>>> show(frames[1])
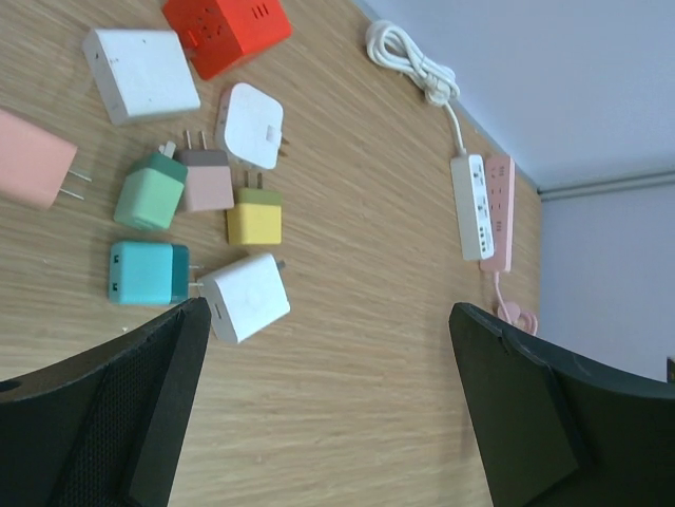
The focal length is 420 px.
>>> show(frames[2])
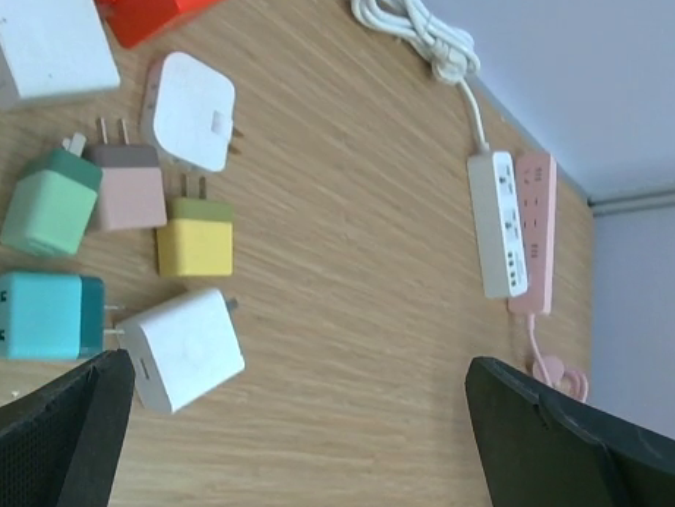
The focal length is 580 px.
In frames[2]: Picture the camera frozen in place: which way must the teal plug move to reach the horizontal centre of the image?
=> right
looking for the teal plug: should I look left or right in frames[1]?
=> left
